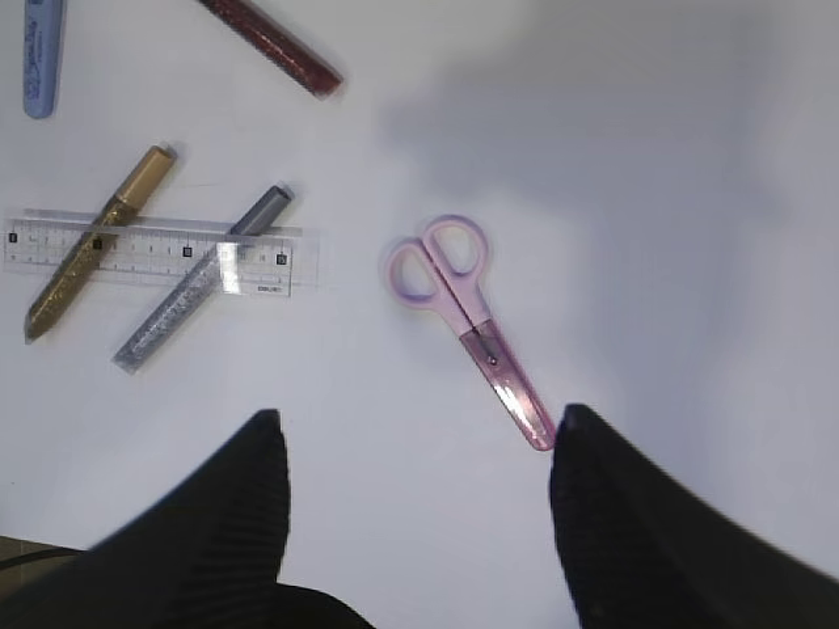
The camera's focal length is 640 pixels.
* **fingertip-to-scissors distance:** 197mm
